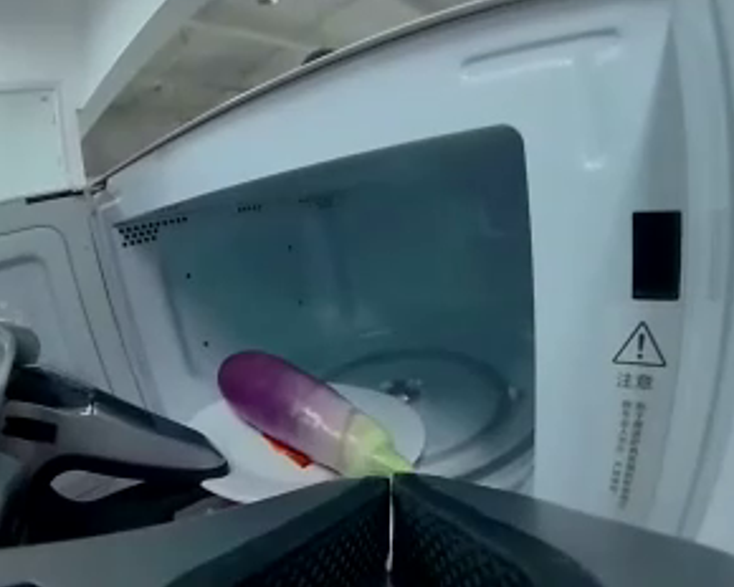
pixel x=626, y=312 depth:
8.9 centimeters
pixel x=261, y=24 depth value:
363.3 centimeters
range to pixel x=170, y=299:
30.5 centimeters
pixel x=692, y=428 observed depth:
7.2 centimeters
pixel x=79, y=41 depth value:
237.1 centimeters
